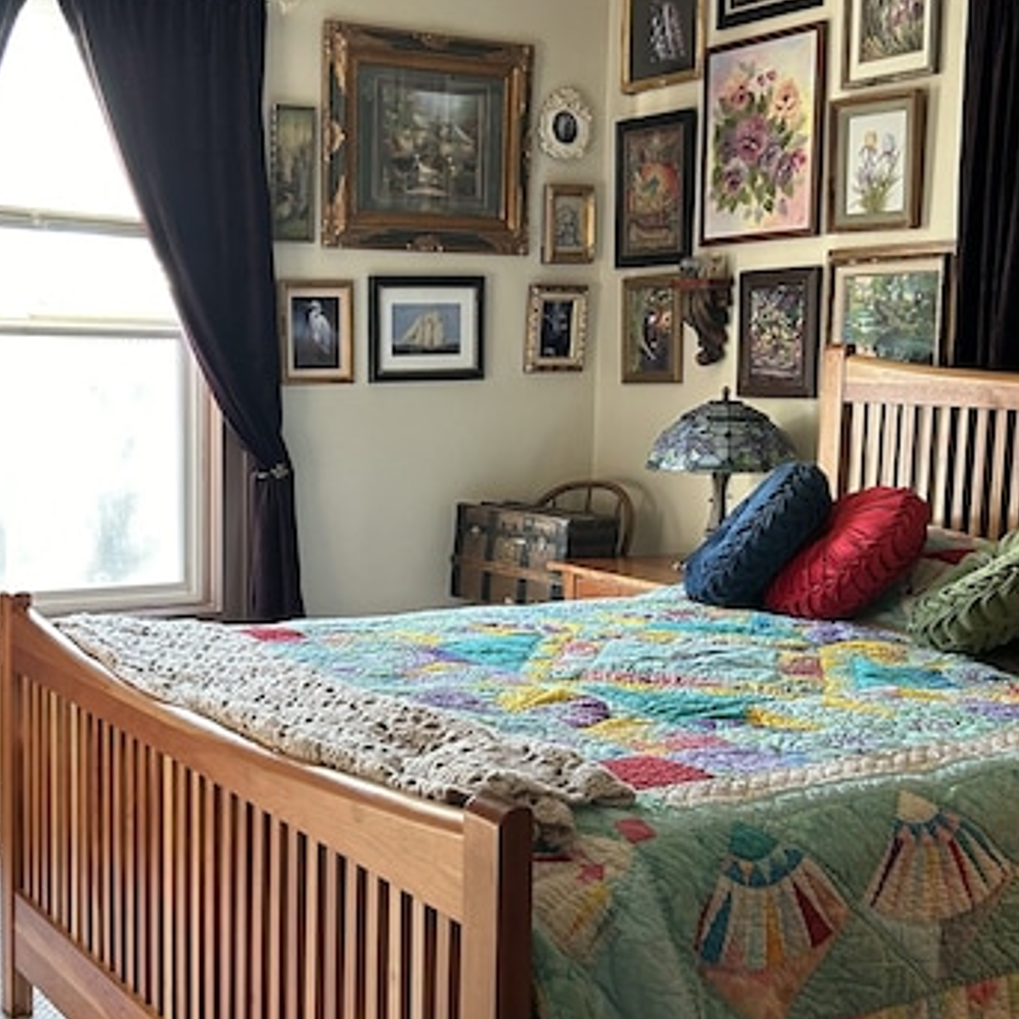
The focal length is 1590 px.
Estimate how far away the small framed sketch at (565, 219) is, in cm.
494.1
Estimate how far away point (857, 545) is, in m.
3.33
